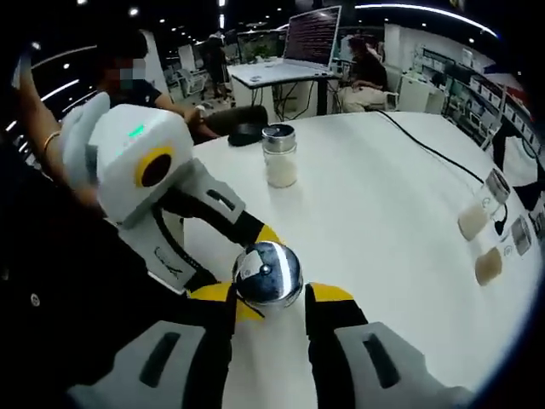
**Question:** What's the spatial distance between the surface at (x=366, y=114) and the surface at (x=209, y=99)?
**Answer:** Roughly 372.6 cm in a straight line.

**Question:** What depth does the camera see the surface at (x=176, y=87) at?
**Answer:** The camera is 363.9 cm from the surface at (x=176, y=87).

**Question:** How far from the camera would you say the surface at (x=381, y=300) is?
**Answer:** Looks like 14.9 cm.

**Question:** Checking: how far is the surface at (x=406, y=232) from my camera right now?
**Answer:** Roughly 19.8 cm from the viewpoint.

